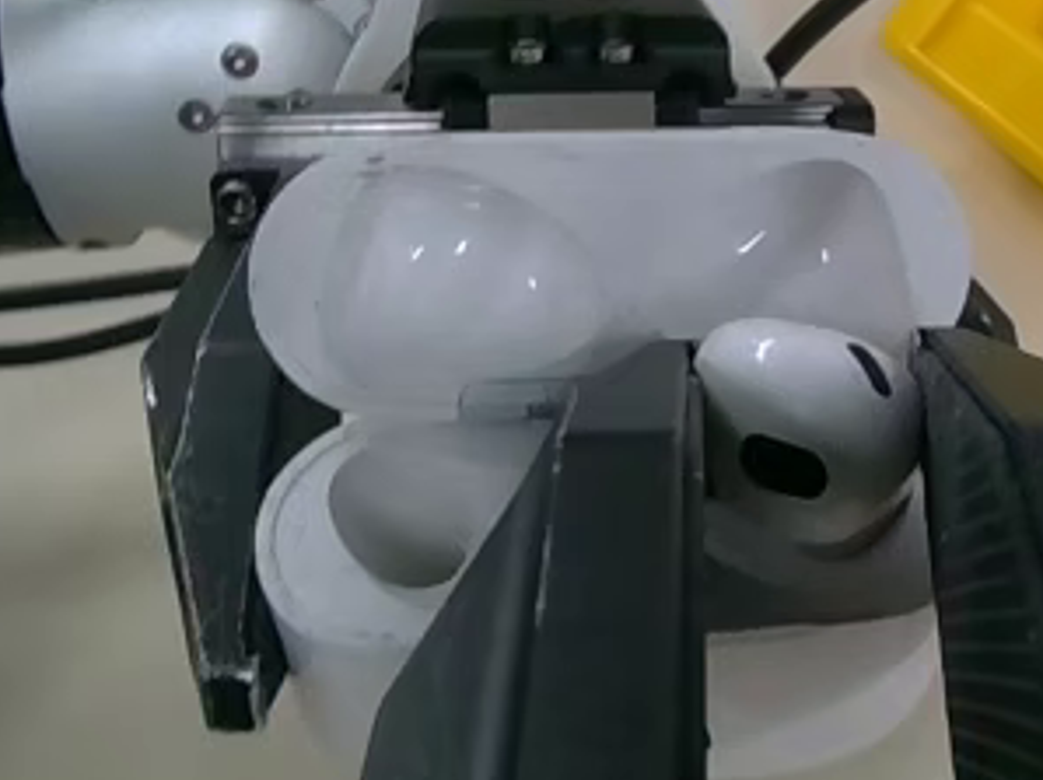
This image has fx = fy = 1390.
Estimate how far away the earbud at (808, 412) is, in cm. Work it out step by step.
Real size ≈ 1.6 cm
Opposite edges: (808, 327), (808, 547)
Size in pixels = 547 − 327 = 220 px
Distance from the camera = focal length × real size ÷ size in pixels = 1390 × 1.6 ÷ 220 = 10.1 cm
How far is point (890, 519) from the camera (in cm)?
10.5
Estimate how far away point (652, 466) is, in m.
0.076
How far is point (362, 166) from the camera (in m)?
0.114
